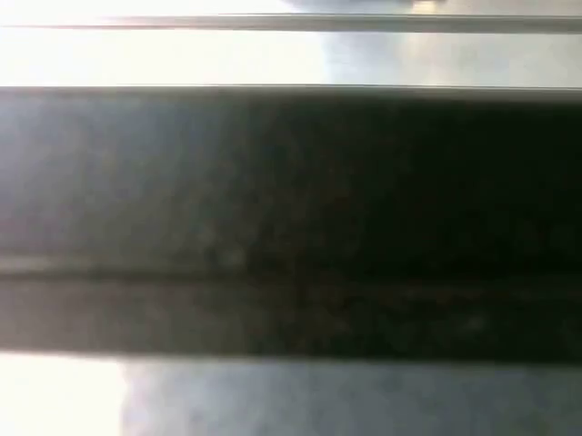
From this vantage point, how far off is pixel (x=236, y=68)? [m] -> 0.20 m.
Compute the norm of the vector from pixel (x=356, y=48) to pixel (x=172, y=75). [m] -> 0.10 m.
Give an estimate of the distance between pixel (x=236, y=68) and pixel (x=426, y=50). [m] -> 0.11 m.
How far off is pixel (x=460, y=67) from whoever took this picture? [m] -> 0.20 m.
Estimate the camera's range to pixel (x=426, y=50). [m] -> 0.20 m.
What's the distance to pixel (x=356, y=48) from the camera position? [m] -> 0.20 m.
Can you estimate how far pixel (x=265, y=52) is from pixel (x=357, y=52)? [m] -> 0.05 m.
